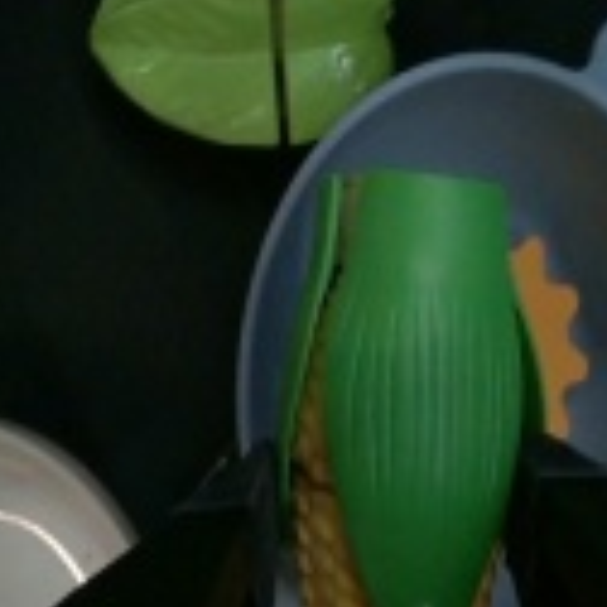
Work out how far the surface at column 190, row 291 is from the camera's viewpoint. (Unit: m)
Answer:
0.242 metres.
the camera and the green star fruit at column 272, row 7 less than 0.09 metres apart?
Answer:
Nope.
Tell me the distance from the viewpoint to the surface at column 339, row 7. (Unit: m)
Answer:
0.203 metres.
